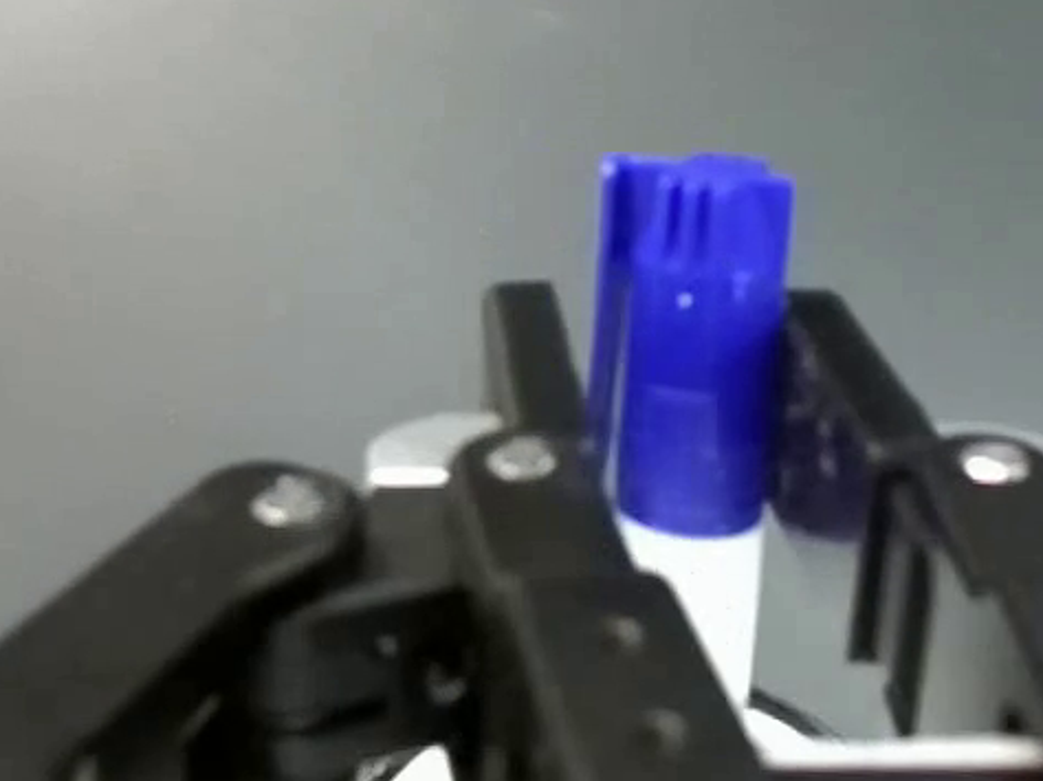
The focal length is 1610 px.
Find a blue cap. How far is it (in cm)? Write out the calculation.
Pixel: (692, 212)
Edges: (676, 532), (699, 157)
Size in the image = sqrt((699 - 676)^2 + (532 - 157)^2) = 376 px
True size: about 3.8 cm
Depth = focal length * true size / size in the image = 1610 * 3.8 / 376 = 16.3 cm
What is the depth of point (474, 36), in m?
0.344
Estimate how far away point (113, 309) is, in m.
0.326
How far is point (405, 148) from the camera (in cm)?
33.7
